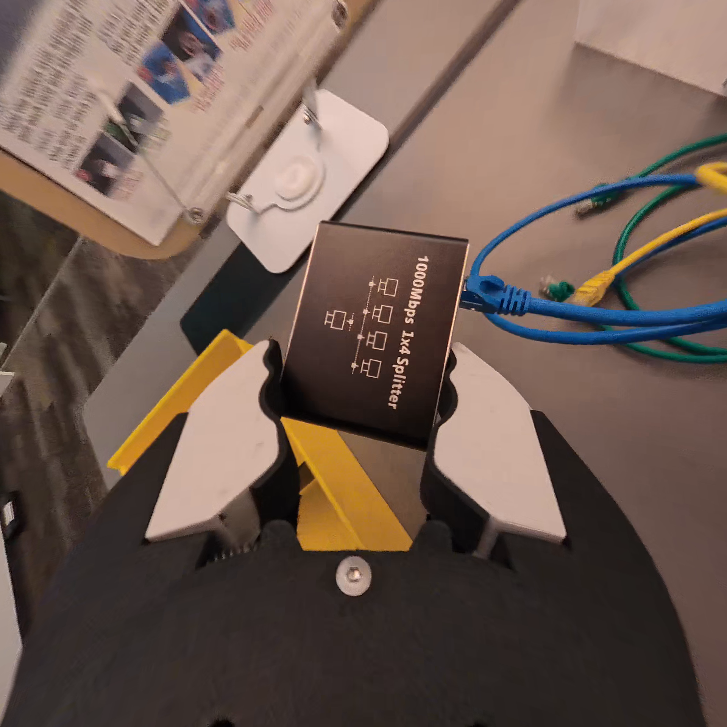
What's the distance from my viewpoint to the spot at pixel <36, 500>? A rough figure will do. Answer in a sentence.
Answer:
The z-distance from the camera to the spot at pixel <36, 500> is 2.0 meters.
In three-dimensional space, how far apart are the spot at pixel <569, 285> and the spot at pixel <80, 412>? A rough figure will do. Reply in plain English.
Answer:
Straight-line distance, the spot at pixel <569, 285> to the spot at pixel <80, 412>: 2.5 meters.
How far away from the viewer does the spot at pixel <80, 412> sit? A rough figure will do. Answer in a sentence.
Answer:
By my estimate, the spot at pixel <80, 412> is 1.9 meters from the camera.
